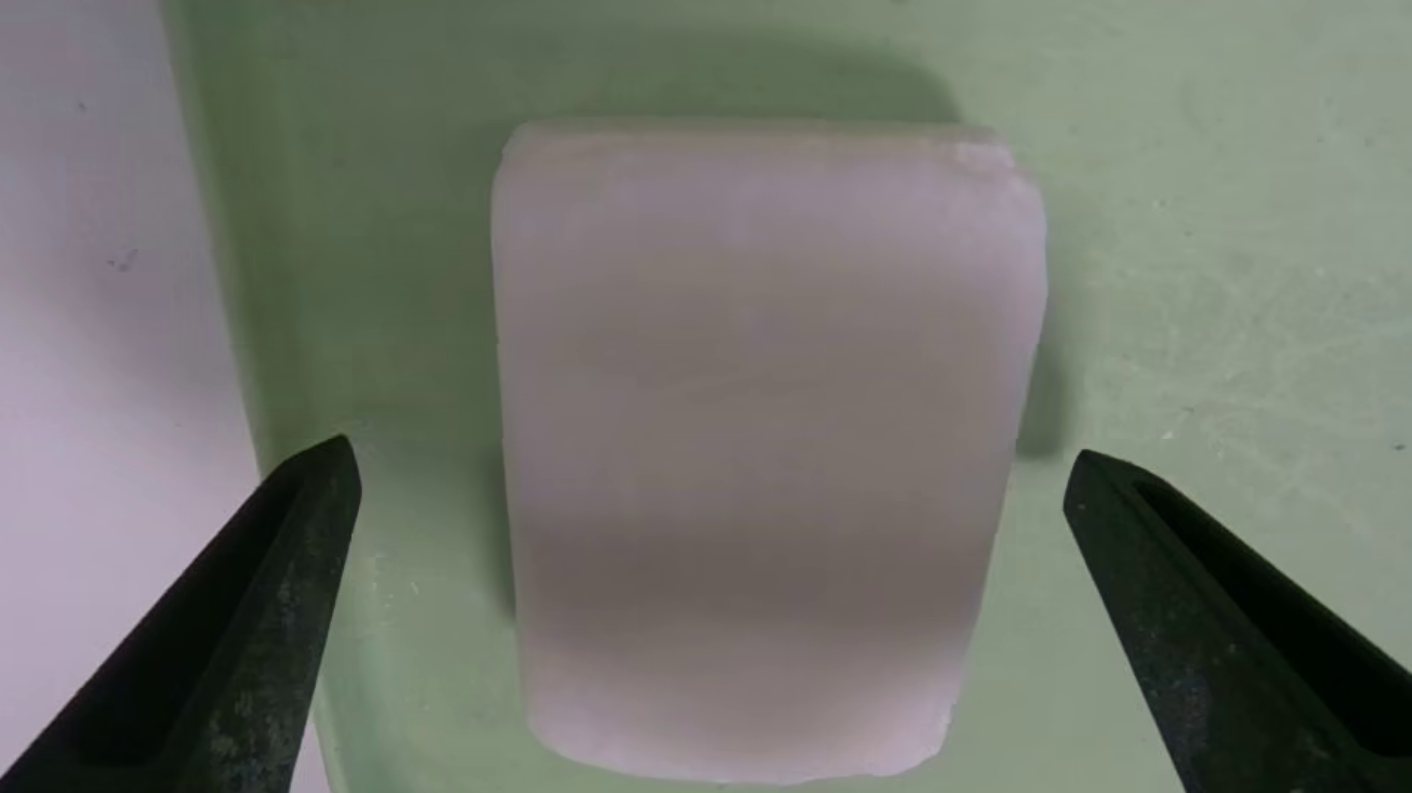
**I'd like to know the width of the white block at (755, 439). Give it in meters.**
Close to 0.059 m.

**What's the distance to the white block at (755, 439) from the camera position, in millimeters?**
It's roughly 109 mm from the lens.

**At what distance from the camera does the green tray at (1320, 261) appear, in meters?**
The depth is 0.120 m.

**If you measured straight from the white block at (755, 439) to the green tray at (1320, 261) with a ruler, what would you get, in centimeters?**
My estimate is 7.8 cm.

